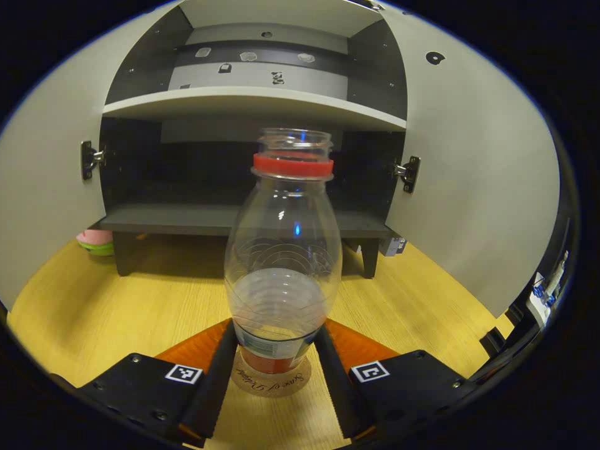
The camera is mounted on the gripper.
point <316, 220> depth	7.7 cm
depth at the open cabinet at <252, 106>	24.3 cm
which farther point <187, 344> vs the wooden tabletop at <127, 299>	the wooden tabletop at <127, 299>
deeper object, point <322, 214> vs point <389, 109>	point <389, 109>
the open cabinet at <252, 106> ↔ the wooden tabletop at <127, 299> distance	38.3 cm
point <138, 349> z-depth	13.4 cm
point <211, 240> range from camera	38.3 cm
